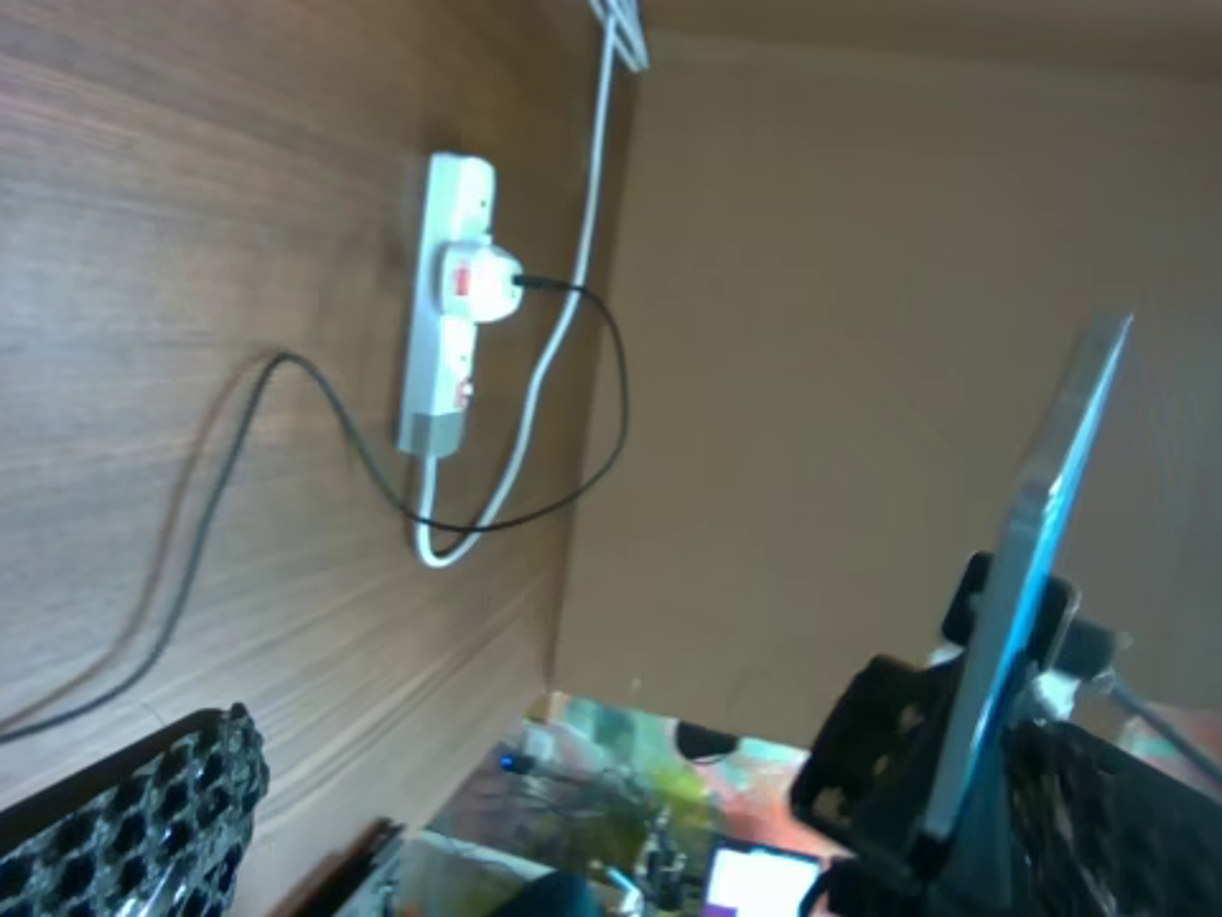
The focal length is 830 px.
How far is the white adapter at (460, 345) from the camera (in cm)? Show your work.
Actual size ≈ 20.5 cm
Endpoints: (449, 454), (481, 157)
Size in pixels = √((481 - 449)² + (454 - 157)²) = 299 px
Depth = focal length × actual size / size in pixels = 830 × 20.5 / 299 = 56.9 cm
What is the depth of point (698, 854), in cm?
246.3
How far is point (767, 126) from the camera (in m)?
0.869
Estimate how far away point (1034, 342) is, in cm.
83.5
